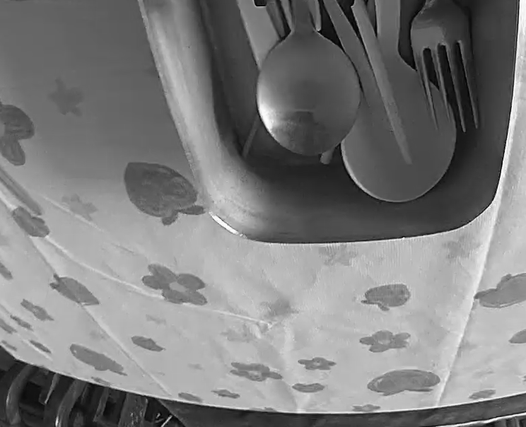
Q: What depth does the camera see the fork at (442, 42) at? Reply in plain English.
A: 16.0 cm, roughly.
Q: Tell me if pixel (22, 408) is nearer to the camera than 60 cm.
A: Nope.
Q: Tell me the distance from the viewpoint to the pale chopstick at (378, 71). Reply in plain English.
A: It's about 16.3 cm away.
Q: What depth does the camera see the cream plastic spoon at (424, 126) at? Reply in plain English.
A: Somewhere near 17.6 cm.
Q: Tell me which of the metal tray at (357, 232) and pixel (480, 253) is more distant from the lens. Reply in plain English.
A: I'd go with pixel (480, 253).
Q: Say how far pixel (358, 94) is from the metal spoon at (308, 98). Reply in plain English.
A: 2.2 cm
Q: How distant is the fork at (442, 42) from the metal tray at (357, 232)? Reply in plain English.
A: roughly 9.0 cm
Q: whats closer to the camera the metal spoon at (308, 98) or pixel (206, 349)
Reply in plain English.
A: The metal spoon at (308, 98) sits closer.
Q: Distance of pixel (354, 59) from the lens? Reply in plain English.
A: About 16.5 cm from the camera.
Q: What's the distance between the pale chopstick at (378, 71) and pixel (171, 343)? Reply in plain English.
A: Close to 36.1 cm.
